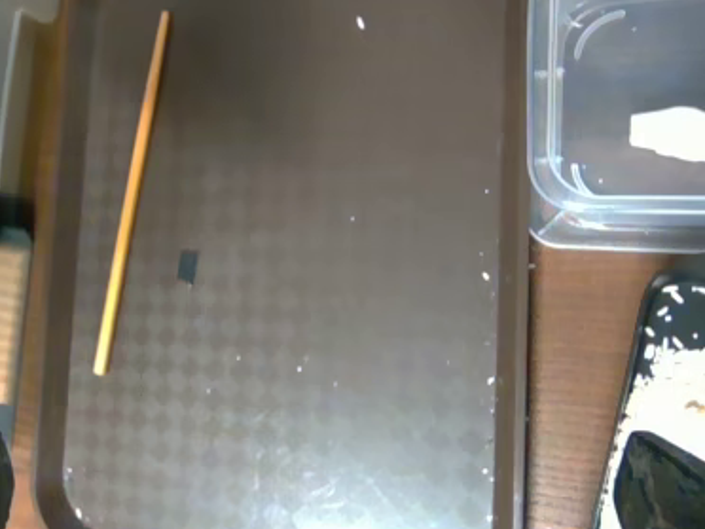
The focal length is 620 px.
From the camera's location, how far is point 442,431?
32.3 centimetres

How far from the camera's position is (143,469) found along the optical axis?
0.371m

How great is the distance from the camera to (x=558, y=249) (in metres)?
0.316

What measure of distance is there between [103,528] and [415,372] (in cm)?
22.4

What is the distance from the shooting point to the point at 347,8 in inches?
14.10

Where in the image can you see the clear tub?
[596, 167]

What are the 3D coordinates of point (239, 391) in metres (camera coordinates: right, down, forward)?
(-0.067, 0.074, 0.357)

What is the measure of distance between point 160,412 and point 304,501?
0.344ft

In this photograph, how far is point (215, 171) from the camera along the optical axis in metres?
0.374

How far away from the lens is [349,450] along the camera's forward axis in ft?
1.102

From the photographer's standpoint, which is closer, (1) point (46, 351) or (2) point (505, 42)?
(2) point (505, 42)

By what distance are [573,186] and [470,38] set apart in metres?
0.098

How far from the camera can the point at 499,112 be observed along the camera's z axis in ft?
1.080

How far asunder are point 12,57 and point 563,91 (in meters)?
0.344

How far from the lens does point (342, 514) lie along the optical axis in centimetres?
33.4

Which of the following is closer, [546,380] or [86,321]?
[546,380]

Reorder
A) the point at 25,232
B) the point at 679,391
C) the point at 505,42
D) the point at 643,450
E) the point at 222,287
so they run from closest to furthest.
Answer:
the point at 643,450
the point at 679,391
the point at 505,42
the point at 222,287
the point at 25,232

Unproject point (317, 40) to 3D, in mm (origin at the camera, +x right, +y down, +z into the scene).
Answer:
(-21, -132, 362)
